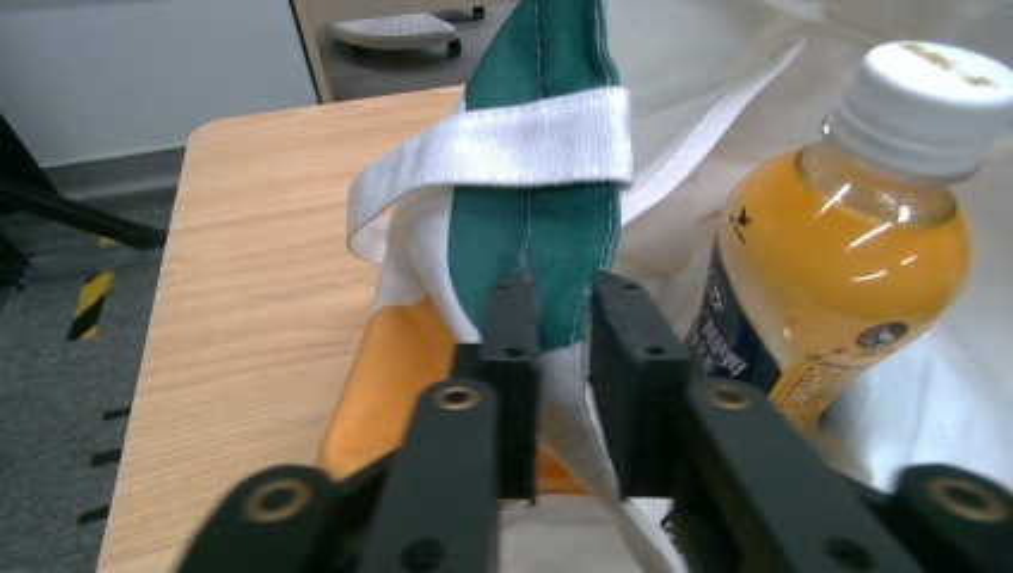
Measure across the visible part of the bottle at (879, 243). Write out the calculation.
Physical size: about 5.1 cm
Opposite edges: (789, 154), (944, 307)
Size in pixels = sqrt((944 - 789)^2 + (307 - 154)^2) = 218 px
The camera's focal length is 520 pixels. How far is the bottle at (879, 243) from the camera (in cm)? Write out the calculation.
Distance from the camera = focal length * physical size / size in pixels = 520 * 5.1 / 218 = 12.2 cm
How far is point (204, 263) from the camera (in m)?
0.301
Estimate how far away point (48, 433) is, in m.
0.878
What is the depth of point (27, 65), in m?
1.115
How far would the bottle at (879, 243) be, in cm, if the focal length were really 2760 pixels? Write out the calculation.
Distance from the camera = focal length * physical size / size in pixels = 2760 * 5.1 / 218 = 64.6 cm
